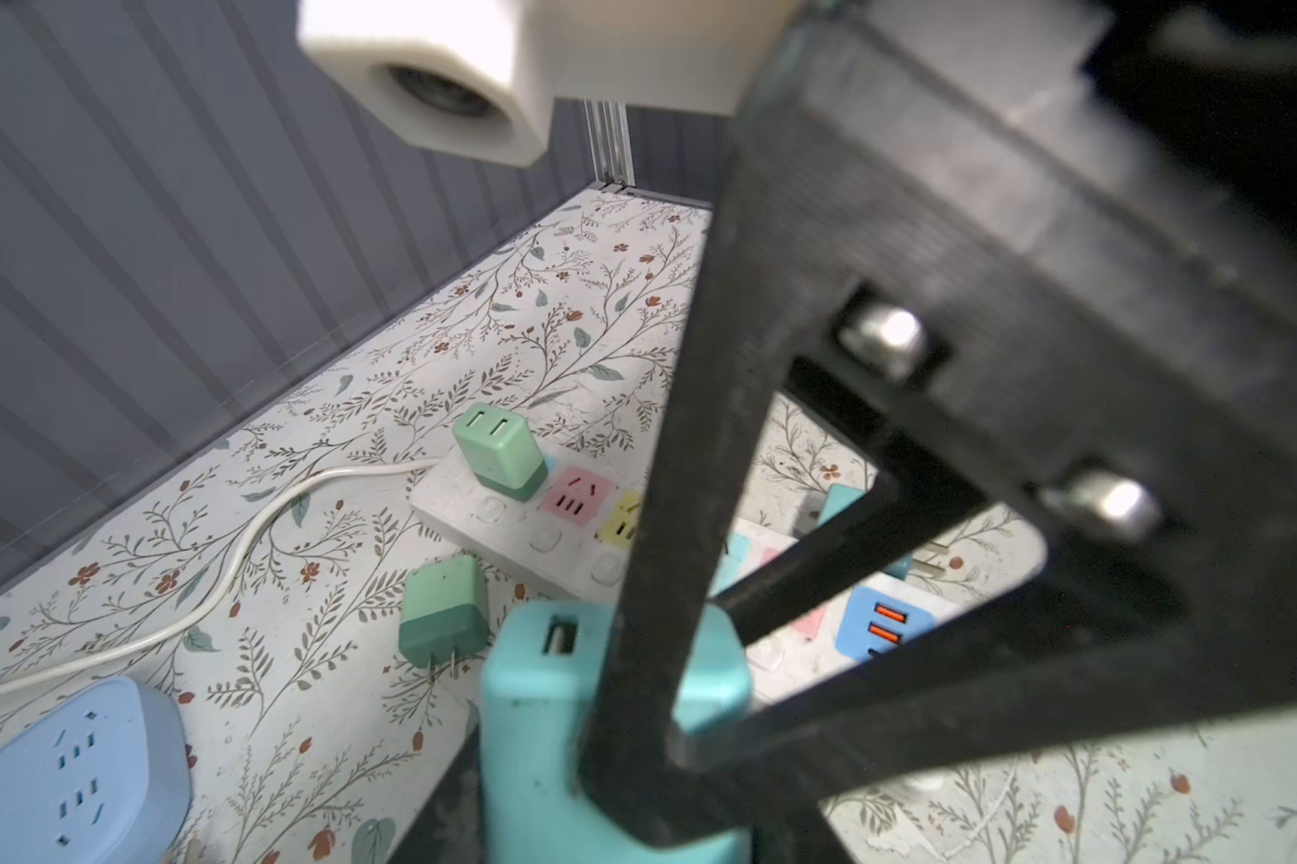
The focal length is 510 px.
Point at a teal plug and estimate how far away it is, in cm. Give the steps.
Position in the image: (446, 597)
Edges: (401, 613), (487, 608)
Size in the image = sqrt((487 - 401)^2 + (613 - 608)^2) = 86 px
Real size ≈ 4.6 cm
Depth = focal length * real size / size in the image = 510 * 4.6 / 86 = 27.3 cm
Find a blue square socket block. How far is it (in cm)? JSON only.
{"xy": [552, 838], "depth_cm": 7.1}
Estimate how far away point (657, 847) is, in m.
0.066
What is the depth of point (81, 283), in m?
0.372
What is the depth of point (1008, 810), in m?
0.200
